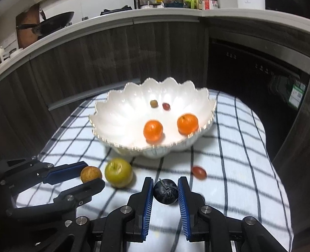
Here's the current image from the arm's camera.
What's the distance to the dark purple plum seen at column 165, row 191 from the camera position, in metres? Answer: It's about 0.105 metres away.
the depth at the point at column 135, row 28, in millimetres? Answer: It's 623 millimetres away.
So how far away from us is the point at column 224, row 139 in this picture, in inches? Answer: About 11.8 inches from the camera.
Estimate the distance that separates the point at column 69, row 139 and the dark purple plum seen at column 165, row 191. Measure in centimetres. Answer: It's about 34.5 centimetres.
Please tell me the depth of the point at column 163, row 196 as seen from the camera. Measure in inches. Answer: I'd say 4.1 inches.
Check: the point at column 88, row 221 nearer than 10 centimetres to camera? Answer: yep
